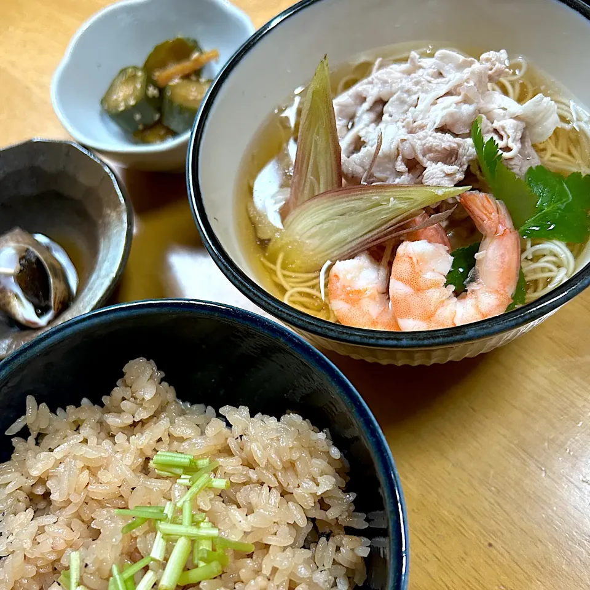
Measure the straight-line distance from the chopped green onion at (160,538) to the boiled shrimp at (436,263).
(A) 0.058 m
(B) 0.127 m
(B)
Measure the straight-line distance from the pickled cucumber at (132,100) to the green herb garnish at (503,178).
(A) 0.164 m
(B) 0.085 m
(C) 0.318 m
(A)
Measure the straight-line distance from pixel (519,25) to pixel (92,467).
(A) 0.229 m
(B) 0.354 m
(A)
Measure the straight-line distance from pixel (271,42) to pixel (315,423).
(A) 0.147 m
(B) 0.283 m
(A)
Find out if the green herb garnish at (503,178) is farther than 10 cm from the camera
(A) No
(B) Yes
(B)
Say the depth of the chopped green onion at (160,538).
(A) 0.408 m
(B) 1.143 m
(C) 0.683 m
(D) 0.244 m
(D)
